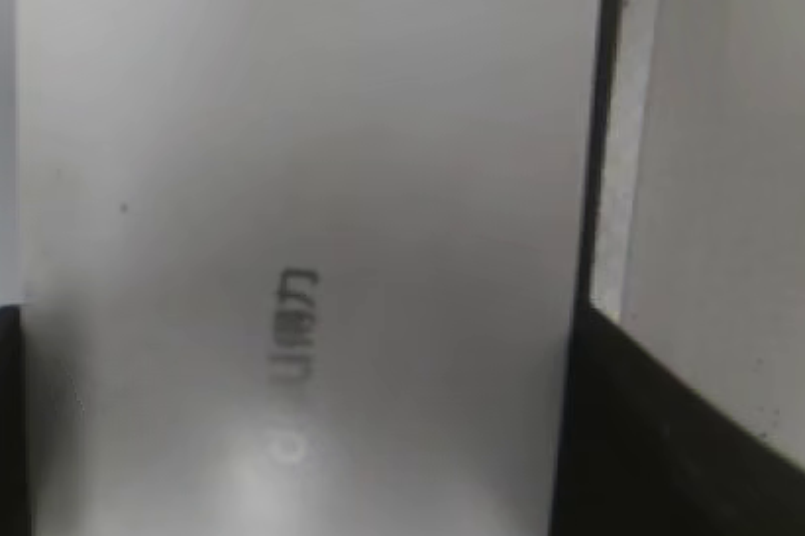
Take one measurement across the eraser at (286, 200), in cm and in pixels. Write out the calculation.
Physical size ≈ 6.1 cm
Edge pixels: (20, 200), (582, 200)
Size in the image = 582 − 20 = 562 px
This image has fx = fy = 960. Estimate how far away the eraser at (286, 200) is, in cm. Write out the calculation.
Distance from the camera = focal length × physical size ÷ size in the image = 960 × 6.1 ÷ 562 = 10.4 cm
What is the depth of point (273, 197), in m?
0.10
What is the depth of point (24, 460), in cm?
10.5
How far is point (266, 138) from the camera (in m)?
0.10
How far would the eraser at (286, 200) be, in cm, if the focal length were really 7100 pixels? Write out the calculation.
Distance from the camera = focal length × physical size ÷ size in the image = 7100 × 6.1 ÷ 562 = 77.1 cm
